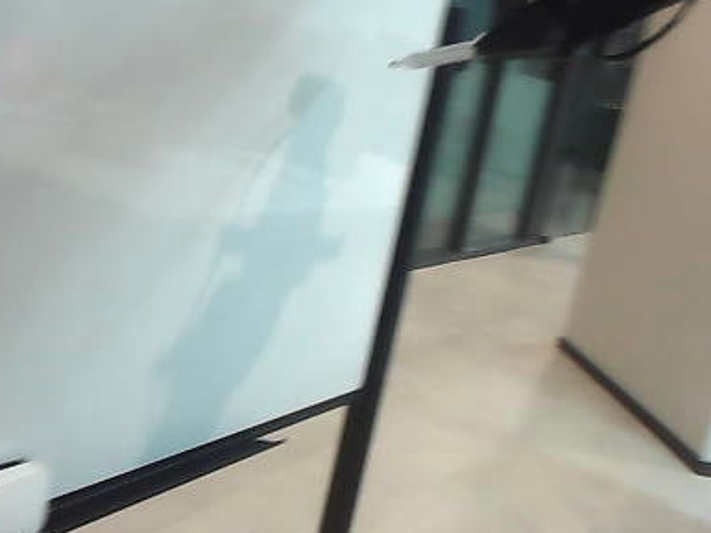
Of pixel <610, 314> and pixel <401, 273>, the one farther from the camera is pixel <610, 314>.
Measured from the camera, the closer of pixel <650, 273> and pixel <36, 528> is pixel <36, 528>.
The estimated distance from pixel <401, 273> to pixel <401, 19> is 1 foot.
